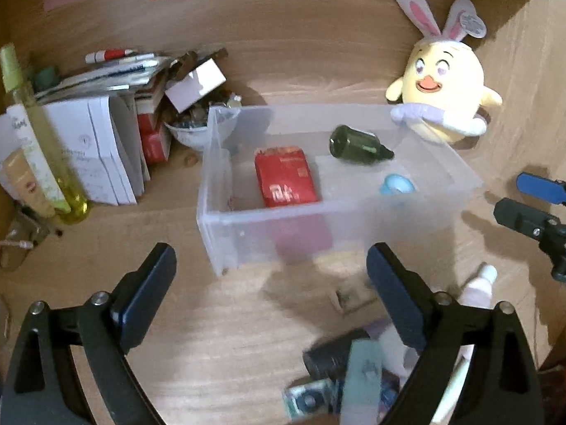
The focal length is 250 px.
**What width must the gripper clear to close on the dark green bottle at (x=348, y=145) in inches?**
1.5 inches

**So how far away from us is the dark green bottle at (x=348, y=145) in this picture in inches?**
11.1 inches

